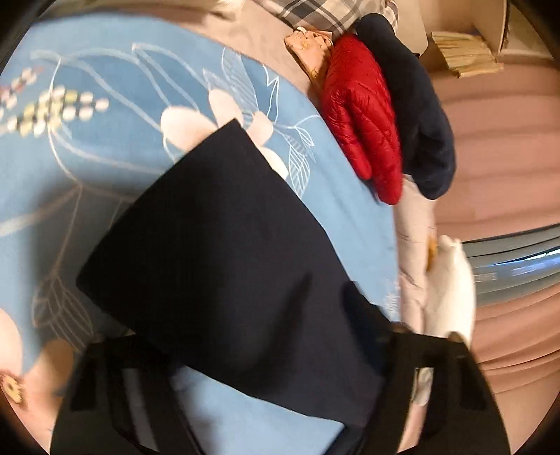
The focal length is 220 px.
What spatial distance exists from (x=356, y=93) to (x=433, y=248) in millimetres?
561

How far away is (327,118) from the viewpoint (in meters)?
0.189

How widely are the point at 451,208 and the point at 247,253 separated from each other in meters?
1.125

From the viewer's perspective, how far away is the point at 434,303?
0.428m

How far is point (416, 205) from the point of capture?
0.373 m

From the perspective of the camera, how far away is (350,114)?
184mm

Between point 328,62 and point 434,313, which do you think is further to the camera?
point 434,313

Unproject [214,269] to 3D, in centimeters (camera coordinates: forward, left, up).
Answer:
(8.2, 2.5, -1.6)

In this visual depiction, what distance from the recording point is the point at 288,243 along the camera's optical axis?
0.120 metres

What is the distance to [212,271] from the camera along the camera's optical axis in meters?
0.081

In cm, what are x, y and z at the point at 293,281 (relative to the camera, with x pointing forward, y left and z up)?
(11.5, -0.9, -2.8)

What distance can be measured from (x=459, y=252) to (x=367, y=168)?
47.5 centimetres

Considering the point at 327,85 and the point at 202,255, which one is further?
the point at 327,85

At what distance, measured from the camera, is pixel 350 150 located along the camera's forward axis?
21.3 centimetres

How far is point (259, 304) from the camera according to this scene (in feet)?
0.306

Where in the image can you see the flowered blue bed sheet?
(105,140)
